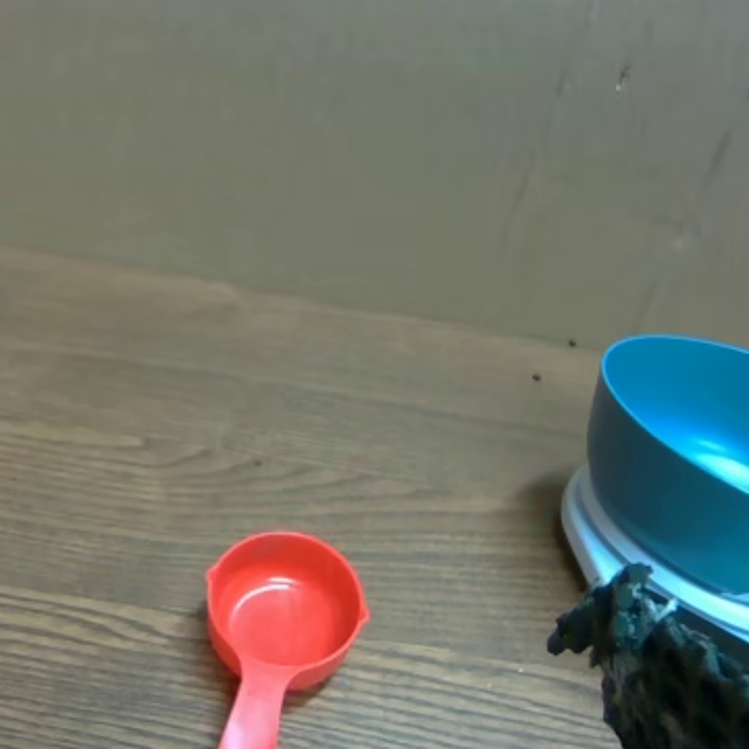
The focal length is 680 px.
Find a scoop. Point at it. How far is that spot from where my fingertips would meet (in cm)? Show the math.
Where the fingertips would meet: at (278, 615), depth ~ 9.5 cm
Scoop: at (283, 612), depth ~ 29.4 cm
Forward = object depth - fingertip depth = 29.4 - 9.5 = 19.9 cm
Right of the fingertips ~ 0.0 cm
Down from the fingertips ~ 6.9 cm
Distance = sqrt(forward**2 + right**2 + down**2) = sqrt(19.9**2 + 0.0**2 + 6.9**2) = 21.1 cm
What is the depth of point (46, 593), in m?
0.29
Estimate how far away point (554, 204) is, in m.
0.56
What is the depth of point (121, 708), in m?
0.25
